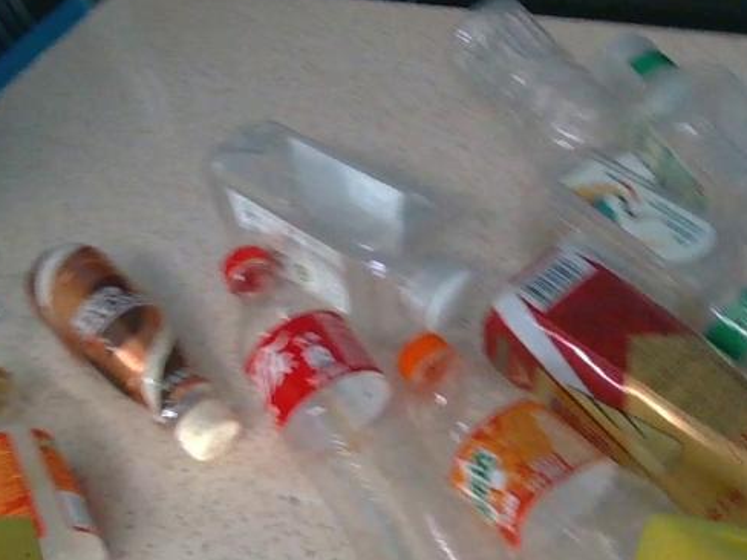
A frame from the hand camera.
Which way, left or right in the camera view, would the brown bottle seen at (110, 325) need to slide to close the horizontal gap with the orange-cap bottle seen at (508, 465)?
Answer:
right
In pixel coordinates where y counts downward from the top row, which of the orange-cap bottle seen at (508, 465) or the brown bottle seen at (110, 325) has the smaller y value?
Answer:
the brown bottle
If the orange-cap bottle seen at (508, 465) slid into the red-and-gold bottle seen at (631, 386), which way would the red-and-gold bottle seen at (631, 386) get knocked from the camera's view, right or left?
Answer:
right
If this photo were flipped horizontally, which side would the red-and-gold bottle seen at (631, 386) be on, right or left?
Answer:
left
